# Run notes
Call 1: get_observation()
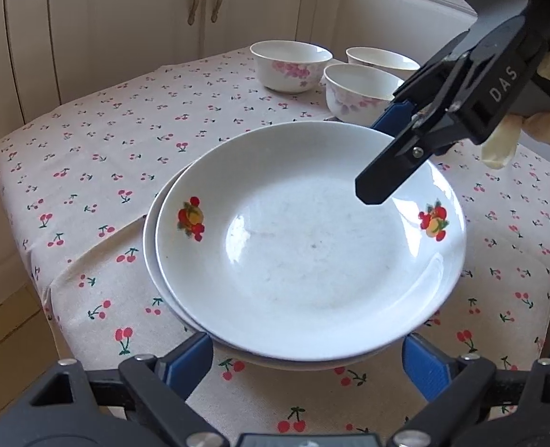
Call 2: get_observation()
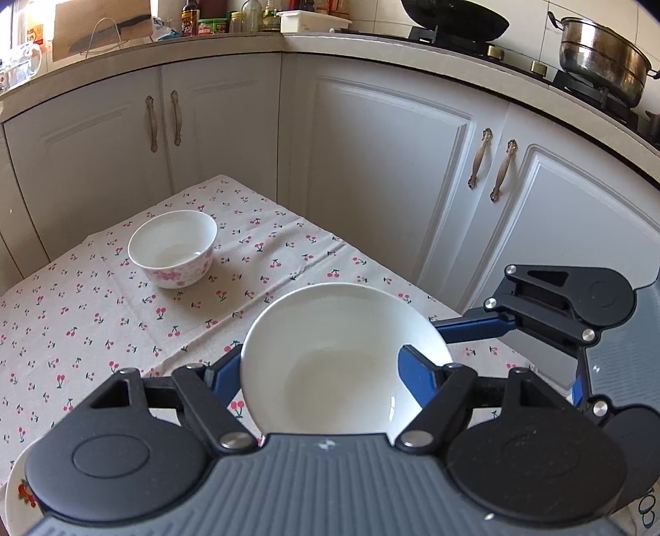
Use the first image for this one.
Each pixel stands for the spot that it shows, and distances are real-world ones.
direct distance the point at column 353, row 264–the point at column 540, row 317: 7 inches
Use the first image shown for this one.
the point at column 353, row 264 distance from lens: 7 inches
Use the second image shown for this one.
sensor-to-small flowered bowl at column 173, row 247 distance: 14 inches
